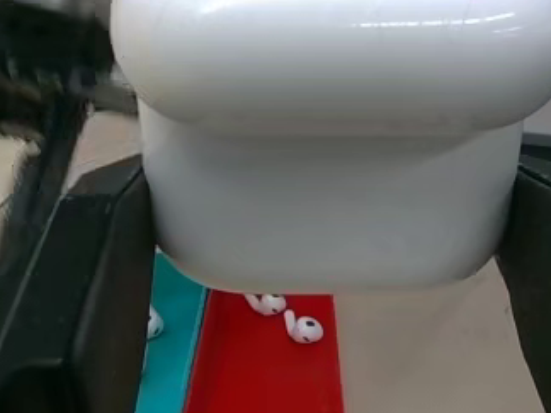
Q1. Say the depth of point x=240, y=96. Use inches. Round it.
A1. Looks like 3 inches.

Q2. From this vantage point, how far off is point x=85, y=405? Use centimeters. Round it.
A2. 7 centimeters, roughly.

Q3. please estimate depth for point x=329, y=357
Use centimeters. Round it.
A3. The depth is 34 centimeters.

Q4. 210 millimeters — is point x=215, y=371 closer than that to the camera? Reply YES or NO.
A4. NO

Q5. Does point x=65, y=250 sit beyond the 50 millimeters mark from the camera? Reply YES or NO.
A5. YES

